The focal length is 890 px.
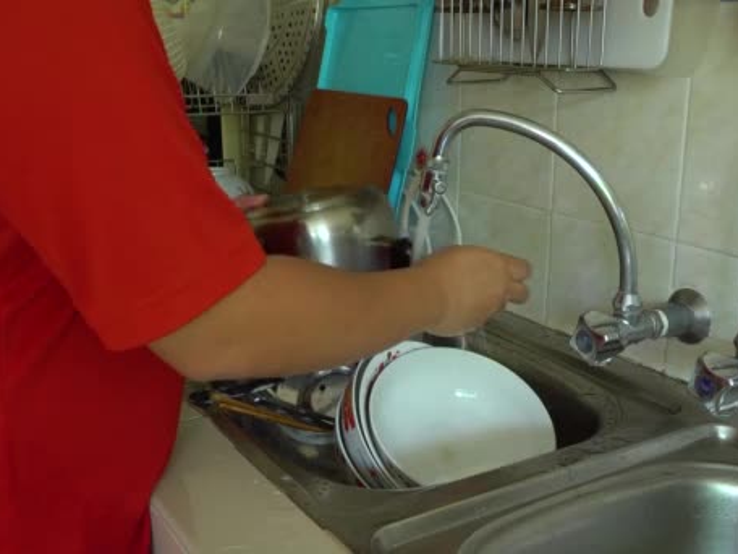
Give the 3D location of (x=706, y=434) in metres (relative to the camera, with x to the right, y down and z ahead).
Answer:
(0.33, 0.15, 0.86)

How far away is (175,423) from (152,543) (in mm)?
107

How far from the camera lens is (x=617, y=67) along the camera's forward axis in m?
0.93

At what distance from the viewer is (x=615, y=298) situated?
86 cm

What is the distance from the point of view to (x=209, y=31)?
1557mm

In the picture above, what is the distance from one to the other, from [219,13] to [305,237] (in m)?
0.69

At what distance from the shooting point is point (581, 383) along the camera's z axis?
100 centimetres

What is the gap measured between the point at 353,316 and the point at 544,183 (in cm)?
54

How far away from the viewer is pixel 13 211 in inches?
19.7

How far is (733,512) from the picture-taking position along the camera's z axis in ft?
2.59

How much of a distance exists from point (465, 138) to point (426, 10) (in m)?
0.19

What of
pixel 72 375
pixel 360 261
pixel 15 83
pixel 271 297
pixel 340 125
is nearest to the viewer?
pixel 15 83

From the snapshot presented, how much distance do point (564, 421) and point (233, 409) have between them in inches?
14.5

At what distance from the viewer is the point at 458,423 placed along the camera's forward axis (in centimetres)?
99

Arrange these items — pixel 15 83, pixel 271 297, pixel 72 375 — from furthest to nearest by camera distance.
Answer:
pixel 72 375
pixel 271 297
pixel 15 83

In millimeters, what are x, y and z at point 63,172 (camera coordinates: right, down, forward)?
(-161, -55, 475)

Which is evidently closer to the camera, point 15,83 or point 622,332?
point 15,83

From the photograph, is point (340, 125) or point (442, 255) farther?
point (340, 125)

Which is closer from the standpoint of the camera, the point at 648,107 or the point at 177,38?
the point at 648,107

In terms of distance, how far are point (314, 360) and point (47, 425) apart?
24 cm

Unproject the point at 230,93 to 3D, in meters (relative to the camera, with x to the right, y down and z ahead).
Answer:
(-0.25, -0.33, 1.59)

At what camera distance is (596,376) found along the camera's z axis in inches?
39.7

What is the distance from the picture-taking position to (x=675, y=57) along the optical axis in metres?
0.89
